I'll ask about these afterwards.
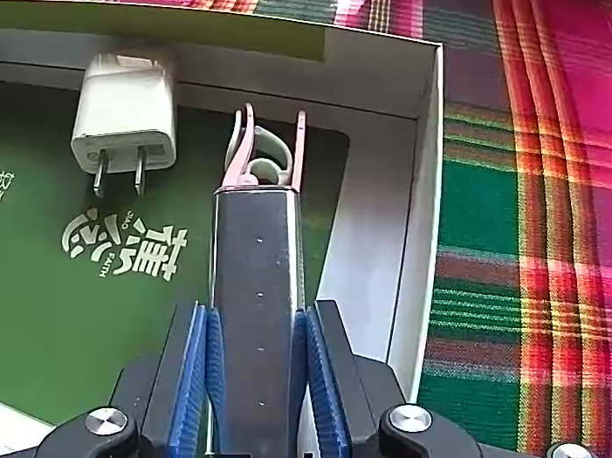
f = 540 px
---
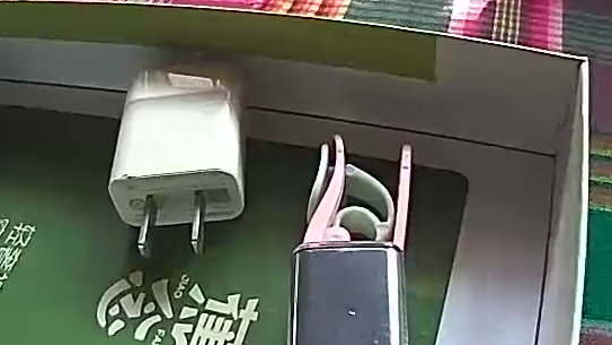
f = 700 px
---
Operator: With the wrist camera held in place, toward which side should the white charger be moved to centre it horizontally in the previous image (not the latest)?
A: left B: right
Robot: B: right
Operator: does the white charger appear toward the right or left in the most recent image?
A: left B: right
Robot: A: left
